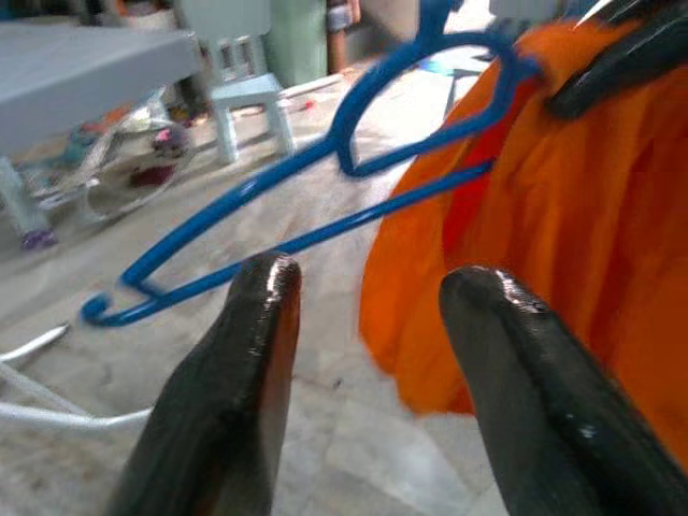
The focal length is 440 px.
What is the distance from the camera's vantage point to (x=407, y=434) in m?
0.908

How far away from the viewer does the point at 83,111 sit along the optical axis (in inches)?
16.68

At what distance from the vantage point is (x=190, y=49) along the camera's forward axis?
1.671ft

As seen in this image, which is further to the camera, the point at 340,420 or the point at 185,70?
the point at 340,420

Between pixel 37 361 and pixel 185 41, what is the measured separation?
94.8 cm

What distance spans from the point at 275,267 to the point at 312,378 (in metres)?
0.959

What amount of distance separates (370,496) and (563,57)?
0.831 meters

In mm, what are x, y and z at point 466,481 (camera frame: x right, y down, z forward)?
(223, 430, 837)

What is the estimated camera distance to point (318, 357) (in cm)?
105.2

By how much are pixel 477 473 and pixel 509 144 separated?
0.815 m

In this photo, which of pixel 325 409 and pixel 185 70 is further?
pixel 325 409

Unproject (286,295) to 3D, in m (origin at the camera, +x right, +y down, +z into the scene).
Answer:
(-0.012, 0.007, 0.085)

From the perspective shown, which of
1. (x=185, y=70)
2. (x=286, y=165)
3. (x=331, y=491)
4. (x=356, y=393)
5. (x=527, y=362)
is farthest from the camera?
(x=356, y=393)

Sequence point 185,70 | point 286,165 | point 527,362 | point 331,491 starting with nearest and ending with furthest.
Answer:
point 527,362, point 286,165, point 185,70, point 331,491

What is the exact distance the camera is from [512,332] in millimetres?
71

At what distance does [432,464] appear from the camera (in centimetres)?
86.1

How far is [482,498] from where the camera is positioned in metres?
0.813

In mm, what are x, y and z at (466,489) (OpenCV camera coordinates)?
(219, 440, 826)

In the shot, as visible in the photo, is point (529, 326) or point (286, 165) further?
point (286, 165)

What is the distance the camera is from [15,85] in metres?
0.390

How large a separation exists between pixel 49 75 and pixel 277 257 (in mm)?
444

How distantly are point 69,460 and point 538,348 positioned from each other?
1079 millimetres

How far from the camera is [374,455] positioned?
876 mm
